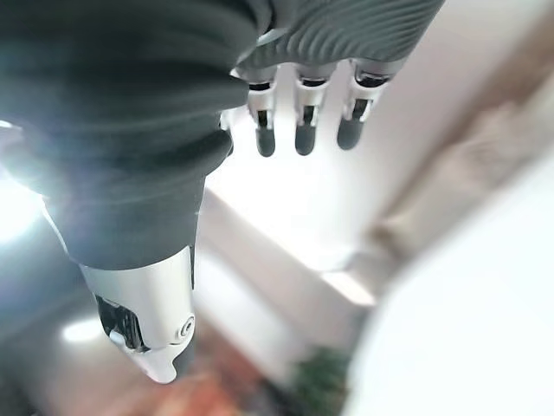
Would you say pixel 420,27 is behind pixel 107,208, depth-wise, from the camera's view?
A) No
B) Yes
B)
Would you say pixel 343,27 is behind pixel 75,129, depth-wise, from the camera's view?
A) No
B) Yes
B)
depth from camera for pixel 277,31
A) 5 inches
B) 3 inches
B)
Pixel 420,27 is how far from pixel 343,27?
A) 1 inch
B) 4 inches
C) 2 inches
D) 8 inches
A)
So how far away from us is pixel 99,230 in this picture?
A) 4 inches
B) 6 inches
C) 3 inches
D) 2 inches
C)
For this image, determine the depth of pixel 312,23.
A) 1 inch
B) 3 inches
B)
